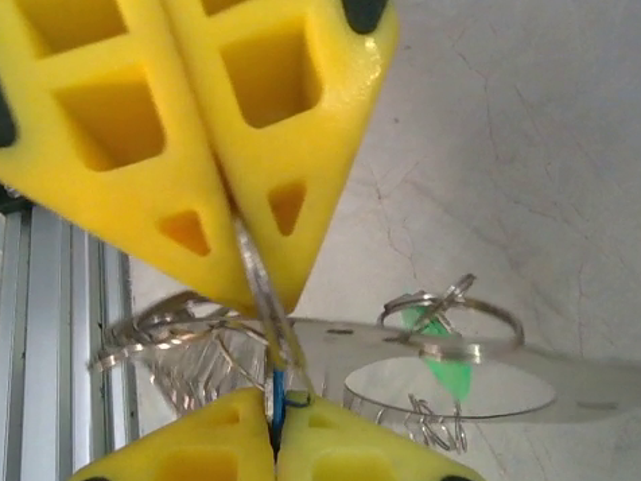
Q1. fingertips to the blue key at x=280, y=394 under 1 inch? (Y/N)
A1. Y

